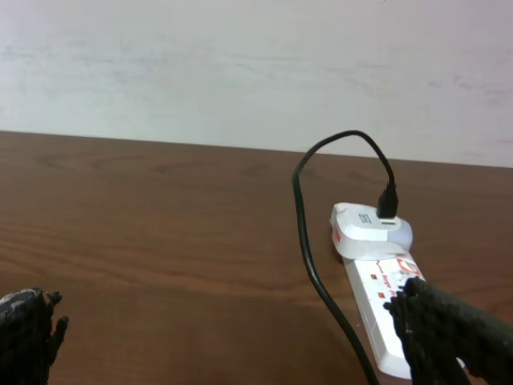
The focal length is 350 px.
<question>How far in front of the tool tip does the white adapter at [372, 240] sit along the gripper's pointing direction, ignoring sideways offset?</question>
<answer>20.0 cm</answer>
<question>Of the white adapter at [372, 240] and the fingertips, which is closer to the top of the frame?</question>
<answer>The white adapter at [372, 240]</answer>
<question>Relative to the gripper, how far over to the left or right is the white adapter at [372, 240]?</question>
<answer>Right 14.2 cm</answer>
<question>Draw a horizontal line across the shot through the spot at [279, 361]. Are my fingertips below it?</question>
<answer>No</answer>
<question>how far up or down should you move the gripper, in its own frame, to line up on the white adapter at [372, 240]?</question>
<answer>Down 10.2 cm</answer>
